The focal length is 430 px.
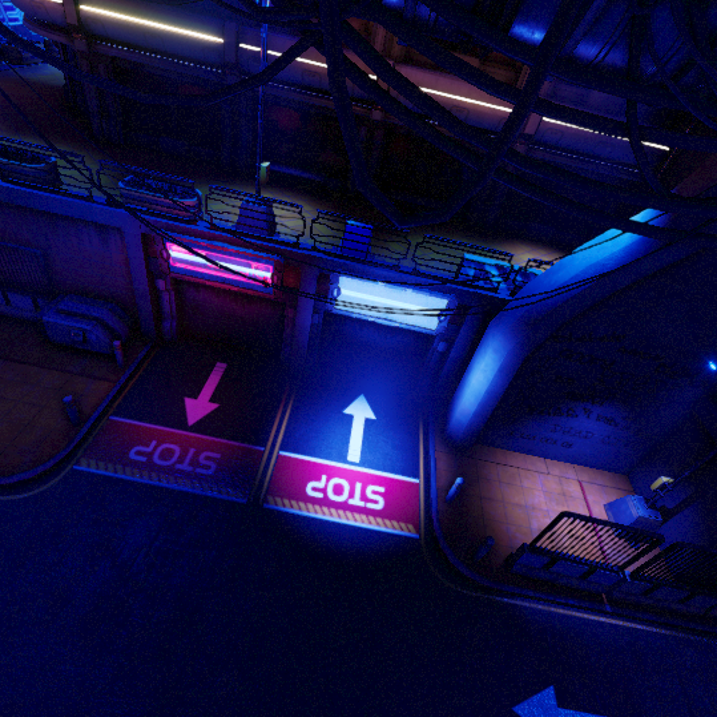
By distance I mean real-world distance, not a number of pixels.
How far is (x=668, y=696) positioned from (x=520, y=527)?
4.56m

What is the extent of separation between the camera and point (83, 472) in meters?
11.2

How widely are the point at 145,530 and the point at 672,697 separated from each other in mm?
13063

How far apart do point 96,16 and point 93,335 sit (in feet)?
33.2

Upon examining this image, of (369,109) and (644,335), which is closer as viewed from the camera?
(644,335)

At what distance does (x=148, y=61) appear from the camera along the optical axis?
14363 mm

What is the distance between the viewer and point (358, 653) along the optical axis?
9365mm

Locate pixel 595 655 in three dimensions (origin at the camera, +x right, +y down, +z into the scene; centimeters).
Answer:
(571, 716, 1032)

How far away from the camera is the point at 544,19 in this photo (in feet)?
16.6

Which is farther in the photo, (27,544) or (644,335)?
(644,335)

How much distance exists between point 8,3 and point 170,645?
30.6m

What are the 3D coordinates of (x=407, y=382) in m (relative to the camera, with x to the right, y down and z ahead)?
(1.87, 0.91, 16.21)

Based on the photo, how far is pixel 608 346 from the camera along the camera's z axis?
37.2 feet

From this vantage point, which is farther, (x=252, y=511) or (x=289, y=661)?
(x=252, y=511)

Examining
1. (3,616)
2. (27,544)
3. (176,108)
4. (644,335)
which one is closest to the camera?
(3,616)

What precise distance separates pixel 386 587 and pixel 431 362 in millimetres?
7346

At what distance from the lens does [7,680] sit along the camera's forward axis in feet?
26.0

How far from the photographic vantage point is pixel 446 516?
39.7 ft

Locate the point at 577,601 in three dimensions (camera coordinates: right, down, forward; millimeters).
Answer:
(5649, 6265, 11004)

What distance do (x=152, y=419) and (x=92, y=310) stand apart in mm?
4100

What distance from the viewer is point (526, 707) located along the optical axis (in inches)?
364

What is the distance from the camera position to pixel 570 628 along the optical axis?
35.0ft

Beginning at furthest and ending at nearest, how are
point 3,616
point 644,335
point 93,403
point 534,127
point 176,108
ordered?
point 176,108 → point 534,127 → point 93,403 → point 644,335 → point 3,616
